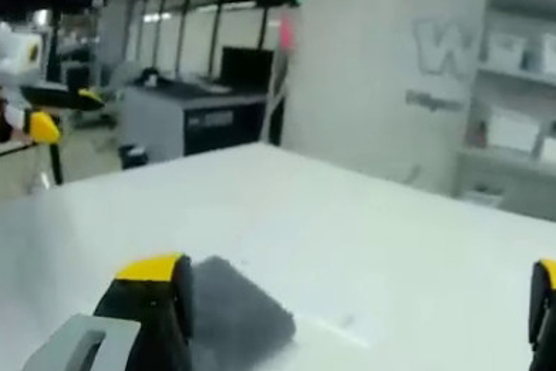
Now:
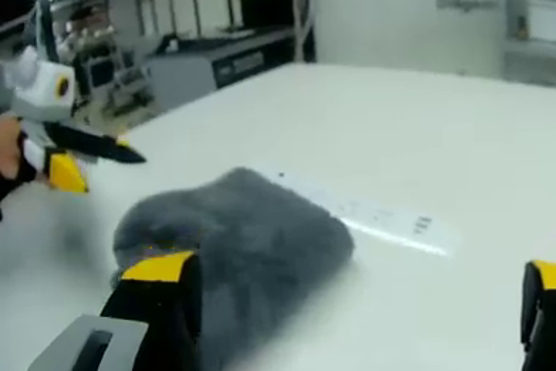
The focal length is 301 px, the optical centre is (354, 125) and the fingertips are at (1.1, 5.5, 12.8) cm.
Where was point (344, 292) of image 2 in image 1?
[280, 370]
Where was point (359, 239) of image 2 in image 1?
[297, 327]
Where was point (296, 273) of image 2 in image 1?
[244, 348]
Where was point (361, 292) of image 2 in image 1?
[295, 370]
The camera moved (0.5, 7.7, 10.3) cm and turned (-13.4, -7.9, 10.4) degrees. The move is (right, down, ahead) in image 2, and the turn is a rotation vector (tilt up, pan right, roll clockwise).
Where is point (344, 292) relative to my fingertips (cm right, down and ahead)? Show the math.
Match in image 1: (280, 370)
Lens distortion: too large to triangulate
Depth ≈ 22.4 cm
Right of the camera ≈ -0.8 cm
Down from the camera ≈ 13.9 cm
From the fingertips = (right, down, depth) - fingertips = (-0.8, 13.9, 22.4) - (1.1, 5.5, 12.8) = (-1.9, 8.4, 9.6) cm
Would closing now pinch that exact spot? no
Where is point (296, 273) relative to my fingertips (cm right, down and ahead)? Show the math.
Match in image 1: (244, 348)
Lens distortion: too large to triangulate
Depth ≈ 19.3 cm
Right of the camera ≈ -4.1 cm
Down from the camera ≈ 10.5 cm
From the fingertips = (right, down, depth) - fingertips = (-4.1, 10.5, 19.3) - (1.1, 5.5, 12.8) = (-5.2, 5.0, 6.5) cm
Would closing now pinch that exact spot? no
